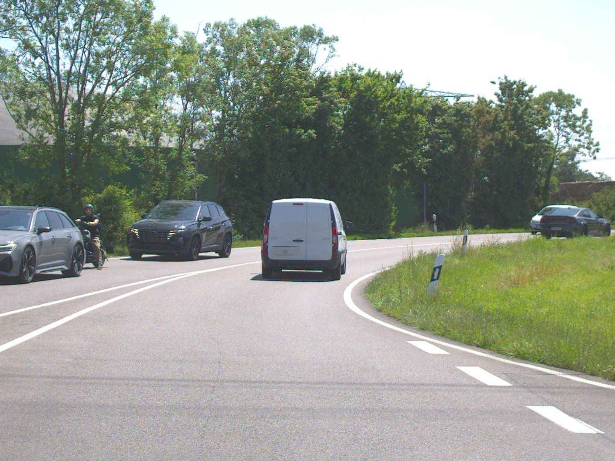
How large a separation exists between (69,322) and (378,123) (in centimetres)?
4563

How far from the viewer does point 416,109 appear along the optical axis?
216ft

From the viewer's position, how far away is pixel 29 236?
28.2m

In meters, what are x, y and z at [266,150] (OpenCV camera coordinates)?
(-1.62, -3.10, 58.48)

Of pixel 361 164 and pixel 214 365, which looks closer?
pixel 214 365

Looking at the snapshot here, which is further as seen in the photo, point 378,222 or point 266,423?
point 378,222

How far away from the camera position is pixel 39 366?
1406cm

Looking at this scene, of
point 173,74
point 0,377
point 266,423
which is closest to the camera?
point 266,423

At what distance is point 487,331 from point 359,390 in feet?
18.0

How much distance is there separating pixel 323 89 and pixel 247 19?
18.1 ft

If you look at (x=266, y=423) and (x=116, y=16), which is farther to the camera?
(x=116, y=16)

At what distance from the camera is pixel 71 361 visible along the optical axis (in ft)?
48.0

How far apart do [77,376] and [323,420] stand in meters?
3.05

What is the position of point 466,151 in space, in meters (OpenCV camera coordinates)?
(7.97, -3.92, 74.95)

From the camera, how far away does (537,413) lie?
39.3ft

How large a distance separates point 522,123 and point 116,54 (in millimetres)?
39424

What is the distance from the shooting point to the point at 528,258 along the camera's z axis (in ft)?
154

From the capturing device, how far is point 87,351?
15.6 metres

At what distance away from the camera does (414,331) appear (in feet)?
64.8

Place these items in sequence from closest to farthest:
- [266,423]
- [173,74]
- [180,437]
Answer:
[180,437]
[266,423]
[173,74]

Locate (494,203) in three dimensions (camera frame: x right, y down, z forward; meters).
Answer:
(9.96, -1.42, 79.55)

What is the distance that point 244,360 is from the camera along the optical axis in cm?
1529

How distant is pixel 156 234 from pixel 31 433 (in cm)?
3000
